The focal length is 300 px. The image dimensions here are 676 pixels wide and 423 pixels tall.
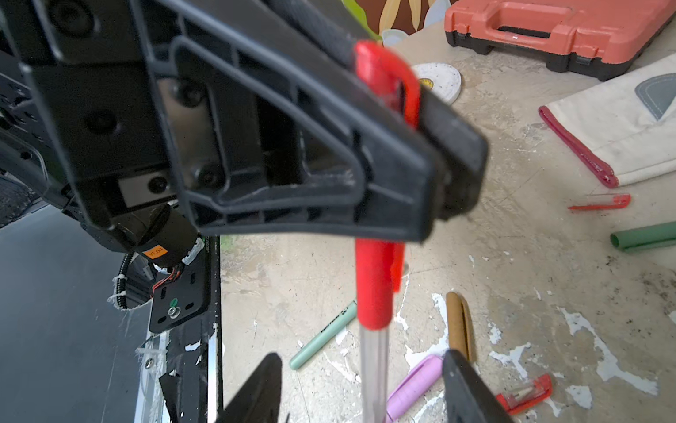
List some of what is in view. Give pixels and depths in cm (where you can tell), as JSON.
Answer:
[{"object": "red-and-clear pen", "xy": [372, 389]}, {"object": "pink pen", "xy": [404, 389], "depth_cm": 23.8}, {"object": "table", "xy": [533, 256], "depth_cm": 26.7}, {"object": "pale green pen", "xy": [324, 337], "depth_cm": 28.7}]

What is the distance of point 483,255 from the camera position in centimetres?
28.3

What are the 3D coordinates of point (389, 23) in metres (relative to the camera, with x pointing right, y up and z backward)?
(0.107, 0.361, -0.593)

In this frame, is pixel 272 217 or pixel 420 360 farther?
pixel 420 360

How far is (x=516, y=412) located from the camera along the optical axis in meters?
0.210

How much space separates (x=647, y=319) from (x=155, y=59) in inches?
13.02

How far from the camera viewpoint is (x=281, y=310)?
1.081 ft

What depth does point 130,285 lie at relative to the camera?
1.363ft

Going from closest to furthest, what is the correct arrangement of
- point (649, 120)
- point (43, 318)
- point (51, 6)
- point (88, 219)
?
point (51, 6) → point (88, 219) → point (649, 120) → point (43, 318)

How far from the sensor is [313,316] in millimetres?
313

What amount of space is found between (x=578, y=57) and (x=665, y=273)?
260mm

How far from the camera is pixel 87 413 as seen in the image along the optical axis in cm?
34.0

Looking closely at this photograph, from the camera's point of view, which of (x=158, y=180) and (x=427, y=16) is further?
(x=427, y=16)

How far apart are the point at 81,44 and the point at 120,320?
1.389ft

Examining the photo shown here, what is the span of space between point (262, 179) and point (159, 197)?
0.039 m

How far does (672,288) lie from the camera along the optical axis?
0.217 metres

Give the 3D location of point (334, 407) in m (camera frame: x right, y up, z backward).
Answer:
(-0.003, -0.155, -0.260)

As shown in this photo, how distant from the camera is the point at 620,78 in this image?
0.327m
